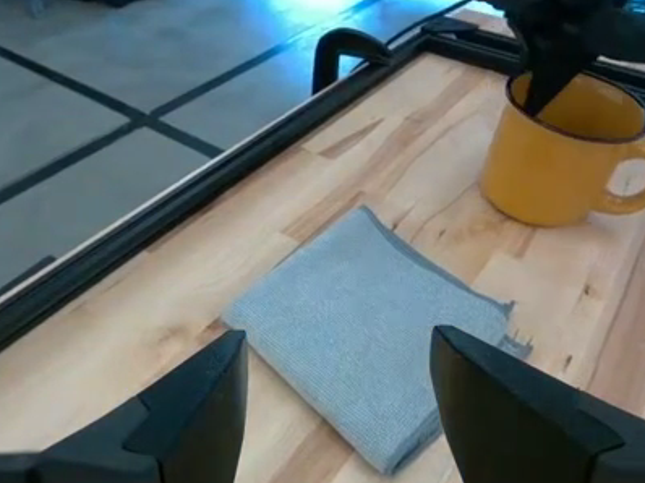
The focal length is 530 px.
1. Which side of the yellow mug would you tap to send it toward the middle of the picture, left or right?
right
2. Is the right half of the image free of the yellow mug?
no
